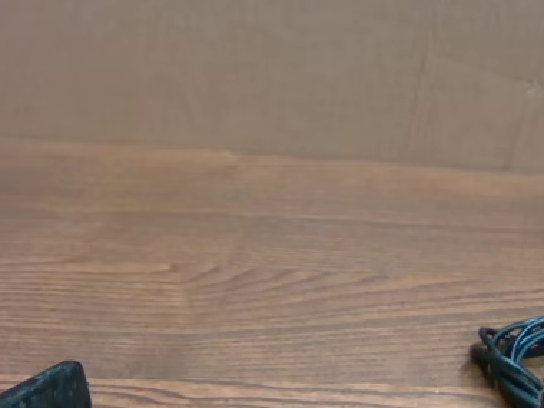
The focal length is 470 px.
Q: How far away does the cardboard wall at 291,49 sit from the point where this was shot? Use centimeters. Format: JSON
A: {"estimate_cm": 56.3}
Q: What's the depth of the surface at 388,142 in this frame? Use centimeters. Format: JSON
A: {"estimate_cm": 60.7}
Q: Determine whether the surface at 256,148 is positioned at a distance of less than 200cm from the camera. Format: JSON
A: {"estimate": true}
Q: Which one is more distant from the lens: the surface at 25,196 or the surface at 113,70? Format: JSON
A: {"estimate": "surface at 113,70"}
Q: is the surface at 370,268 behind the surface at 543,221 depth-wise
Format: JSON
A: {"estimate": false}
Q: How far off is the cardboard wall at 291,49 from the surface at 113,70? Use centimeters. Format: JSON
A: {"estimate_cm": 21.5}
